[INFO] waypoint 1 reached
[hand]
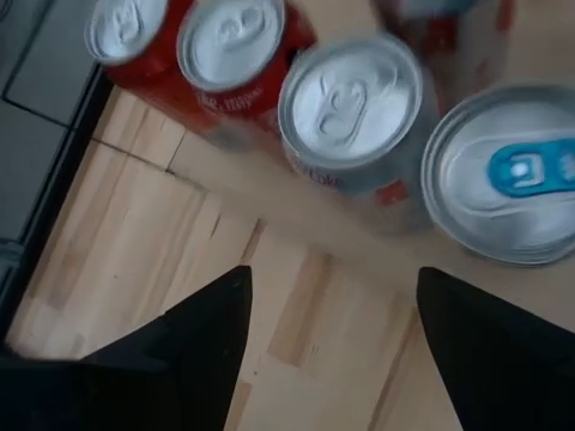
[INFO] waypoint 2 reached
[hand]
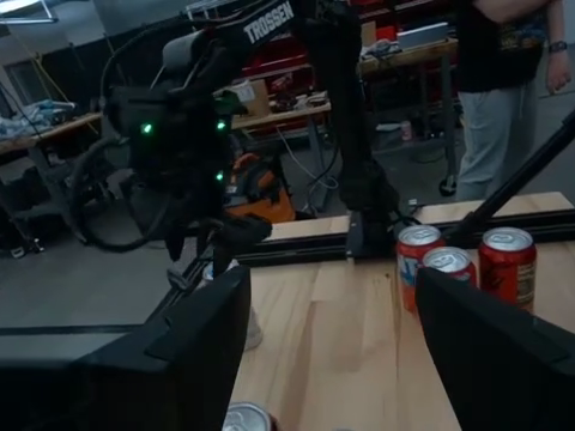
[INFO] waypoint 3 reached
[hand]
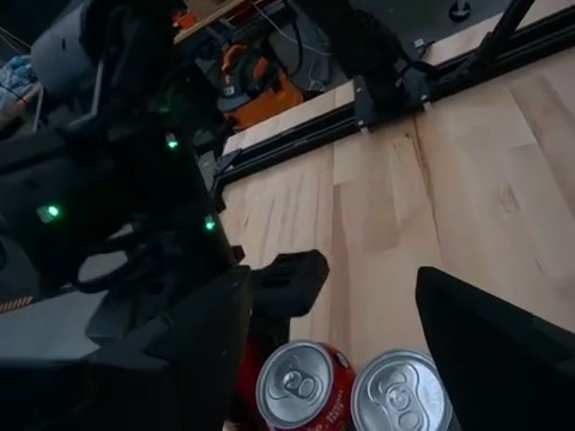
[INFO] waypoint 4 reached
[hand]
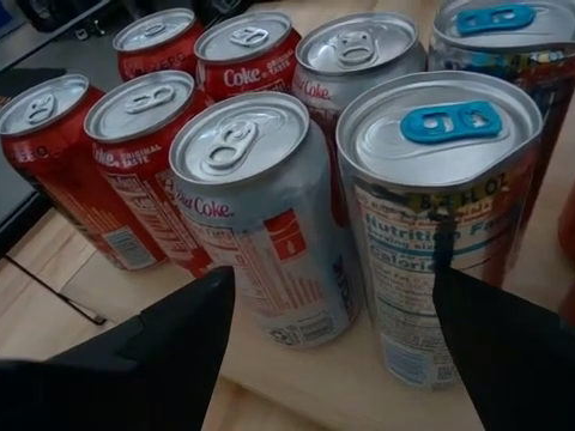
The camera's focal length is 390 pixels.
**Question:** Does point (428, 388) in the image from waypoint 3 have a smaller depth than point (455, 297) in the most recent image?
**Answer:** No

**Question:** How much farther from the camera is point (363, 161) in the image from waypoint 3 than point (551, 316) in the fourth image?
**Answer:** 21.0 in

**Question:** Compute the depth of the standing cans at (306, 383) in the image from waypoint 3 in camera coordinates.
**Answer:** 9.1 in

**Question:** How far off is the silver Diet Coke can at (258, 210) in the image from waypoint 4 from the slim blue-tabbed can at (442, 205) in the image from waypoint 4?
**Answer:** 2.5 in

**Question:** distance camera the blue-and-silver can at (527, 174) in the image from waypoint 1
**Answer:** 4.2 in

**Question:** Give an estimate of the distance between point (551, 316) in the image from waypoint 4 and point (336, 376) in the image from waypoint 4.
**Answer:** 6.0 in

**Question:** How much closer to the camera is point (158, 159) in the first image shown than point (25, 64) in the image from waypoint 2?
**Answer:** 178.5 in

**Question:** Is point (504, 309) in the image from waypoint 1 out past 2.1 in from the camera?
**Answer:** Yes

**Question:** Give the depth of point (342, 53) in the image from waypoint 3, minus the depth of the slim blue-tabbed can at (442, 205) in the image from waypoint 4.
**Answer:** 18.3 in

